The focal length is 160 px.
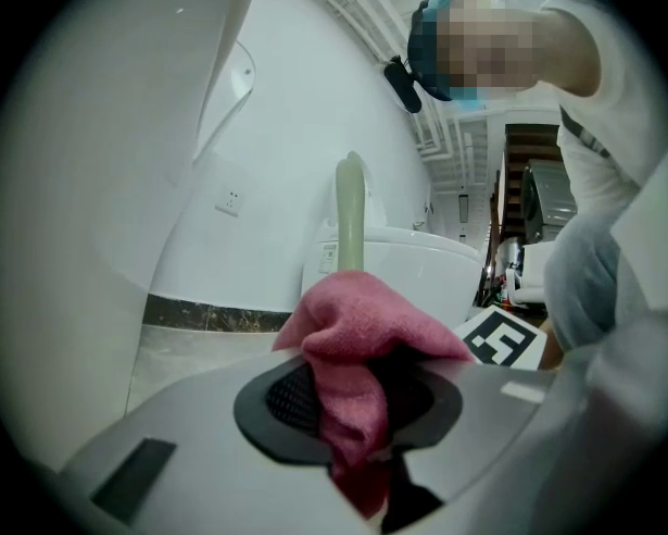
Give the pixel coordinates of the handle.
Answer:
(349, 218)

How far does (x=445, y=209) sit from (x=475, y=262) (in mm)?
3925

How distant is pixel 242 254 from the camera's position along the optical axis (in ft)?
1.61

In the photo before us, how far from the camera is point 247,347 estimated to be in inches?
16.89

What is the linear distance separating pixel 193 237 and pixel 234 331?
0.32 m

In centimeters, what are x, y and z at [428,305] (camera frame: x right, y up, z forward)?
(23.3, -9.4, 36.8)

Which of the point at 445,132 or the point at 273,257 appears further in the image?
the point at 445,132

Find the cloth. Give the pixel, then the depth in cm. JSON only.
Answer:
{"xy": [364, 323], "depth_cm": 7.1}

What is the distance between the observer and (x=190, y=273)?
380 mm

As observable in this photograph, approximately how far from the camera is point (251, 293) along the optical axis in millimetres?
521

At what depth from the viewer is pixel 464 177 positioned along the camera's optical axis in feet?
7.11

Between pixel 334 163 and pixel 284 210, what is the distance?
16.15 inches

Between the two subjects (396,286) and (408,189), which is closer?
(396,286)

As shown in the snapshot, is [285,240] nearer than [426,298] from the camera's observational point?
No

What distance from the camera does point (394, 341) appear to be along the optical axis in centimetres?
7.1

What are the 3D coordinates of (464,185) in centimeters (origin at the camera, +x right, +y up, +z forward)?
(238.4, 149.4, 232.8)

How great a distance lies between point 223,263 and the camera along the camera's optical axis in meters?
0.45

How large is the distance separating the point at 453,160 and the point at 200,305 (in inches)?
128.86

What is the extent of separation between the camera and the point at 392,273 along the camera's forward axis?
40.2 cm
